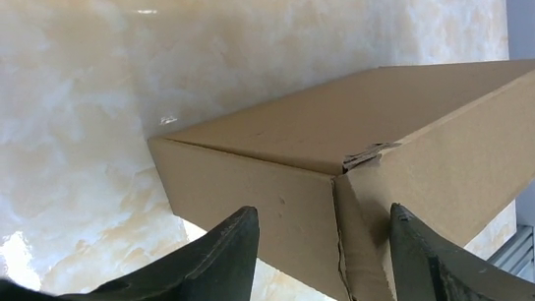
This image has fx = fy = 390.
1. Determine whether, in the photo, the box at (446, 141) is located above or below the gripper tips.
above
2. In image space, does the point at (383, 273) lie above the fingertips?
no
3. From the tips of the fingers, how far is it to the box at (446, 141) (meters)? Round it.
0.08
